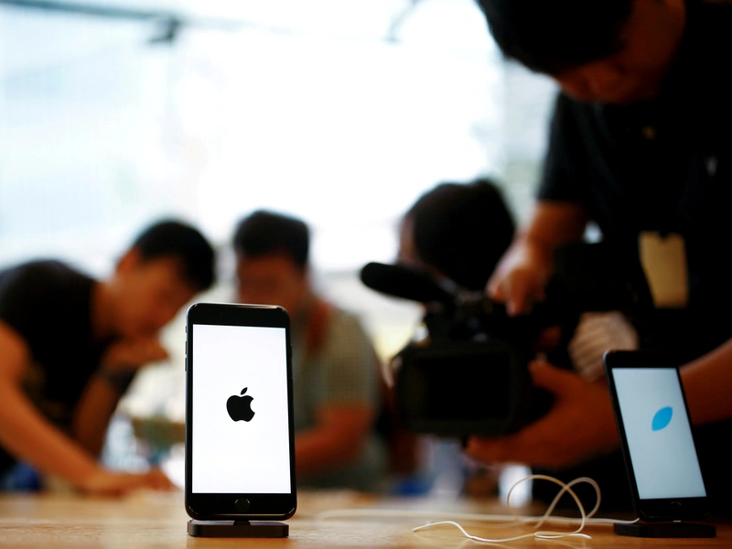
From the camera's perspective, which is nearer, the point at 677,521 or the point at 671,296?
the point at 677,521

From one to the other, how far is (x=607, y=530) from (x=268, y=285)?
1092mm

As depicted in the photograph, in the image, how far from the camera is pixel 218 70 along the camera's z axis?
2548 mm

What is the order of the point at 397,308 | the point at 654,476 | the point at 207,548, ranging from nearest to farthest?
1. the point at 207,548
2. the point at 654,476
3. the point at 397,308

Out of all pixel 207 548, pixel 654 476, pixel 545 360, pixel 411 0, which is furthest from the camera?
pixel 411 0

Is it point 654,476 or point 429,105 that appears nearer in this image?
point 654,476

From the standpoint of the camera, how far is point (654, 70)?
31.0 inches

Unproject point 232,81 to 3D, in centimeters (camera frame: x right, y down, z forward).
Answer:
(-45, -65, 253)

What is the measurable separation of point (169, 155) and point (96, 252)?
420 mm

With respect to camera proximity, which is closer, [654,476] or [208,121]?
[654,476]

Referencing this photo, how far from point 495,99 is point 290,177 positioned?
30.3 inches

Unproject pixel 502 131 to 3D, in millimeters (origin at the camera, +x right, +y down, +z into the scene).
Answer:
(477, -499, 2638)

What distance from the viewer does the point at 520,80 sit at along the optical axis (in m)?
2.60

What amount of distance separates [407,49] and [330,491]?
1500 millimetres

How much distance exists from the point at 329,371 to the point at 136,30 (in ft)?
5.00

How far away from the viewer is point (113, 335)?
5.28 feet

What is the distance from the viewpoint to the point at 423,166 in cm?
239

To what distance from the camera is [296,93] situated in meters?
2.50

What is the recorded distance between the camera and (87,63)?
2.52 m

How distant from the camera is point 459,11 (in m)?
2.21

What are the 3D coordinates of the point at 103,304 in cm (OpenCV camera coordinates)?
(-55, 6, 158)

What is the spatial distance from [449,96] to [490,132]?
0.66 ft

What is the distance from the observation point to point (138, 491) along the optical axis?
139 cm
